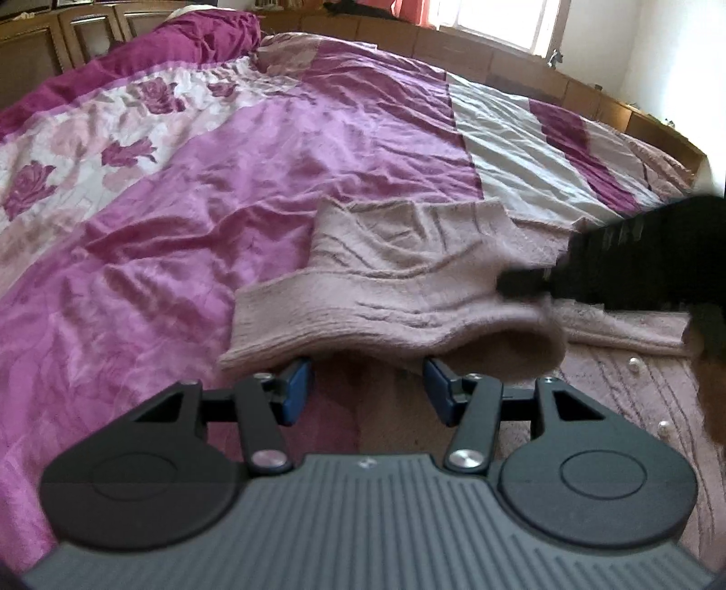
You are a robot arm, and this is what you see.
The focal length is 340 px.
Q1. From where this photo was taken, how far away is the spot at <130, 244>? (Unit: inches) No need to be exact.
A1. From where the picture was taken, the spot at <130, 244> is about 9 in away.

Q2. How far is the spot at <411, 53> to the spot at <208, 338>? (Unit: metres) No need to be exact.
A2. As the crow flies, the spot at <411, 53> to the spot at <208, 338> is 2.31 m.

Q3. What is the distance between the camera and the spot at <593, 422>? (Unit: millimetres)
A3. From the lens, the spot at <593, 422> is about 62 mm away.

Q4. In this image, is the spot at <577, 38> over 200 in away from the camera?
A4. no

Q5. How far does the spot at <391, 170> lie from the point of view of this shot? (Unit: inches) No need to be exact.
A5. Along the camera's viewing axis, the spot at <391, 170> is 17 in out.

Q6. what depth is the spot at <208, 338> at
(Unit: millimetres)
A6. The estimated depth of the spot at <208, 338> from the camera is 187 mm.

